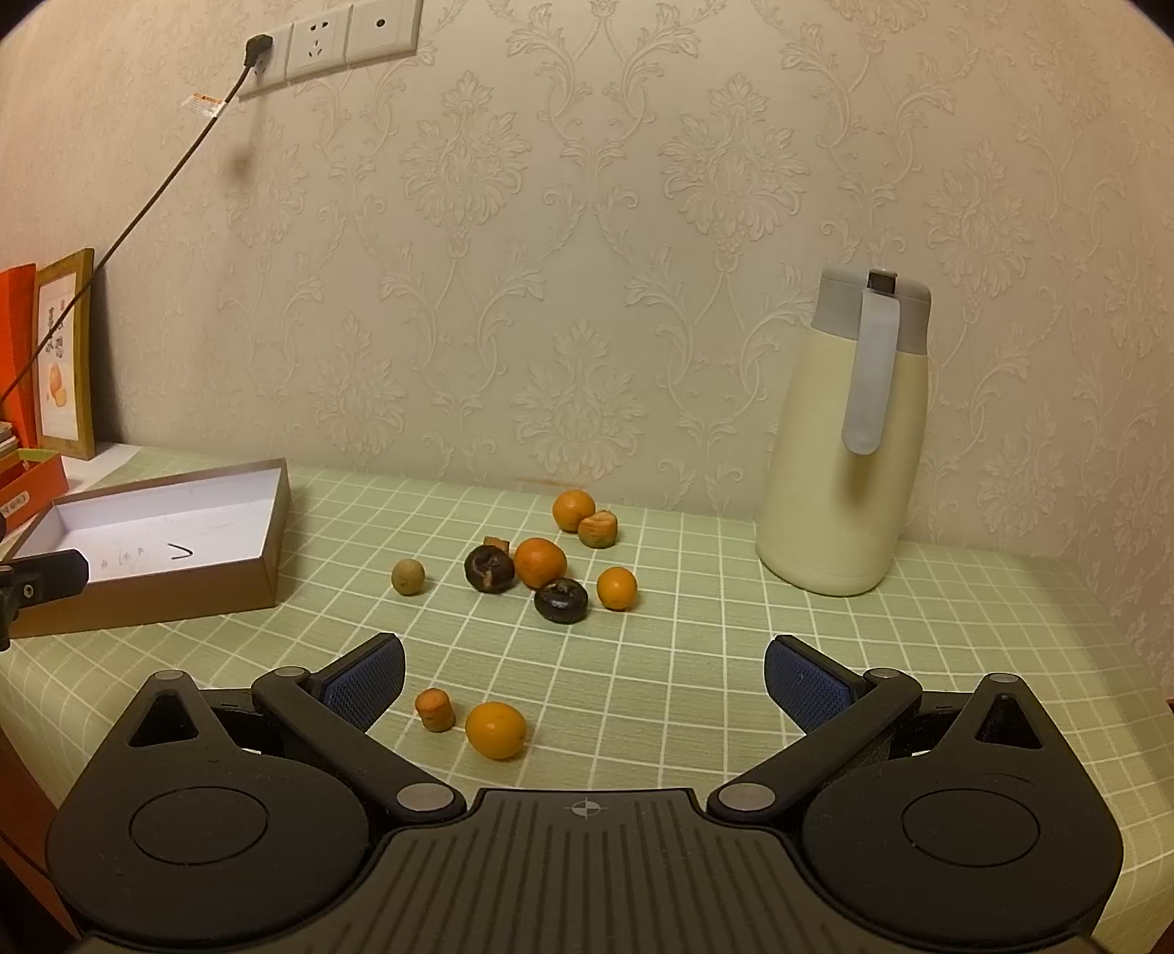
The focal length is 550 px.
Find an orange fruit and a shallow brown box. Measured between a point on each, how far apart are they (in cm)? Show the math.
Orange fruit: pixel (540, 561), depth ~ 41.5 cm
Shallow brown box: pixel (185, 544), depth ~ 44.1 cm
Offset in the image plane ~ 36.2 cm
Depth offset = 44.1 - 41.5 = 2.6 cm
Total distance = sqrt(offset in the image plane**2 + depth offset**2) = sqrt(36.2**2 + 2.6**2) = 36.3 cm
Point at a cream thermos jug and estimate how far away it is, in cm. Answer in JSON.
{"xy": [866, 445], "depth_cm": 32.9}
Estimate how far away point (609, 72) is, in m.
0.400
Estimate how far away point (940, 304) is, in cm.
43.5
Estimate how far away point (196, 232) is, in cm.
52.8
